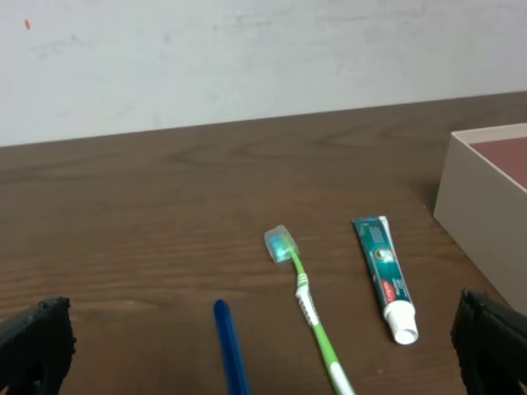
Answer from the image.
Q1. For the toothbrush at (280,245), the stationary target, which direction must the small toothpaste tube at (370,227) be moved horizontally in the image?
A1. left

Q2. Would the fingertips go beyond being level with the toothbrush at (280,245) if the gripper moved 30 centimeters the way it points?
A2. yep

